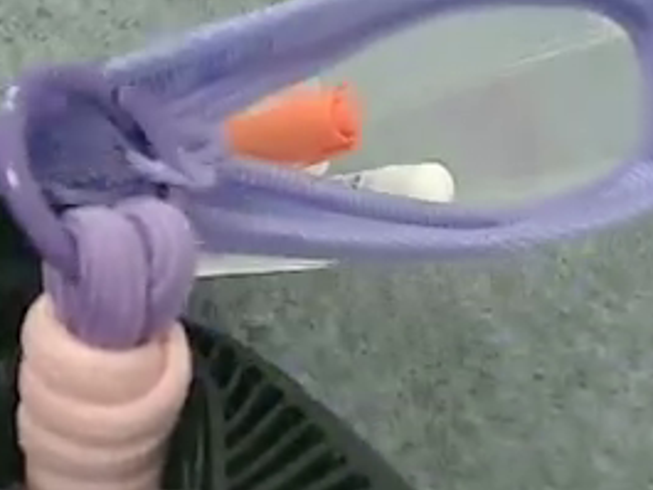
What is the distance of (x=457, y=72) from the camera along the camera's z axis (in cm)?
43.1

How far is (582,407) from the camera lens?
39.0 cm

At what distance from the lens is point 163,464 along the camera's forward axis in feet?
0.37

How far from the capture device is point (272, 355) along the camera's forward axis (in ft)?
1.15

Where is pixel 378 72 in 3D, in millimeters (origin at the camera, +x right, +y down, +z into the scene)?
(20, -64, 417)

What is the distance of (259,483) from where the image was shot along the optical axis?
0.331 feet

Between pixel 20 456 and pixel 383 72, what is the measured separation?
324mm

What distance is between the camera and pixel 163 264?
107 millimetres

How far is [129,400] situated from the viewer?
10.6cm

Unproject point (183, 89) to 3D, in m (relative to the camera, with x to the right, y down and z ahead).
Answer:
(-0.016, -0.018, 0.125)

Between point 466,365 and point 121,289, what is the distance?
284mm

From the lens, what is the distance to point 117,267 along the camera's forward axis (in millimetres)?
104

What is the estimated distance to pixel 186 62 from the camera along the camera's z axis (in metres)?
0.12

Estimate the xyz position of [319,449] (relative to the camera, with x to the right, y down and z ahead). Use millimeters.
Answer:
(-1, 19, 105)
